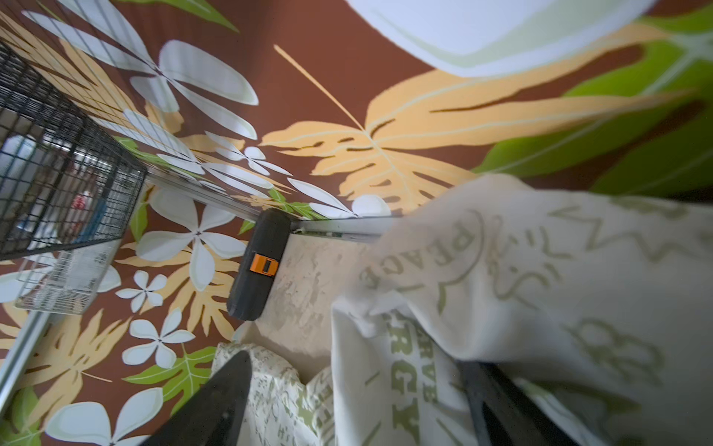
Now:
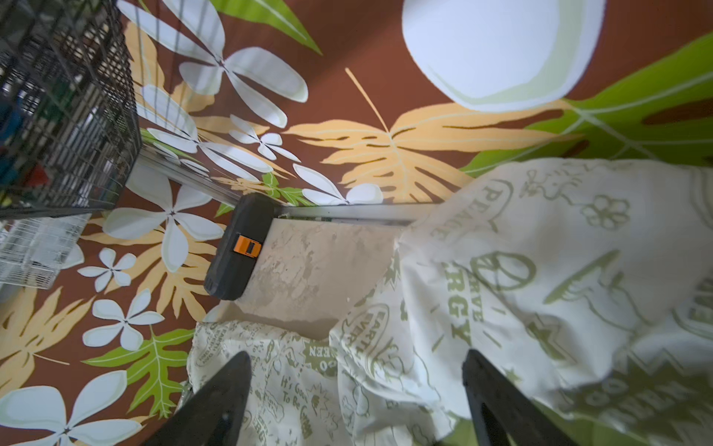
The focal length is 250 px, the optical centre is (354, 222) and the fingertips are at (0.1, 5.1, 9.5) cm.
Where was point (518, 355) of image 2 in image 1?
out of view
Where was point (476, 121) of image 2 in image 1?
[478, 95]
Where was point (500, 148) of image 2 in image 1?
[527, 135]
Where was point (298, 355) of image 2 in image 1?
[292, 405]
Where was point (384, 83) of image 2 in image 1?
[332, 58]
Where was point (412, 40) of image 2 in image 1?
out of view
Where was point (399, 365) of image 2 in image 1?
out of view
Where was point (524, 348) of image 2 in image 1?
out of view
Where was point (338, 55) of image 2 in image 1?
[255, 28]
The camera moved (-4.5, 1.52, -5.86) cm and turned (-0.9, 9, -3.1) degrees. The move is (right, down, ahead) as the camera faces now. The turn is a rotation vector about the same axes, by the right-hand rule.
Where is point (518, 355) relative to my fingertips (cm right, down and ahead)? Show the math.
Same point in image 1: out of view, so can't triangulate
Depth by eye ≈ 11.5 cm
Right of the camera ≈ 7.5 cm
Down from the camera ≈ 5.7 cm
Offset = (right, down, depth) − fingertips = (7.5, 5.7, 11.5) − (0.1, 5.1, 9.5) = (7.4, 0.6, 2.0) cm
Between the fingers? no
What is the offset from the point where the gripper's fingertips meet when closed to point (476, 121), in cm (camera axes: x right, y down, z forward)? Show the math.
Same point in image 1: (478, 95)
Lens distortion: small
With the camera's turn undone = (478, 95) rotated by (0.9, -9, 3.1) degrees = (439, 104)
Shift in x = 439 − 476 = -37 px
Pixels from centre = 439 − 354 = 85 px
Depth = (focal length × move right − pixels from centre × move ahead) / shift = (250 × (-4.5) − 85 × (-5.86)) / (-37) = (-1125 − (-498.1)) / (-37) = -626.9 / (-37) = 16.9 cm
Right of the camera ≈ 8.2 cm
Down from the camera ≈ -6.3 cm
Offset = (right, down, depth) − fingertips = (8.2, -6.3, 16.9) − (0.1, 5.1, 9.5) = (8.1, -11.4, 7.4) cm
Between the fingers? no
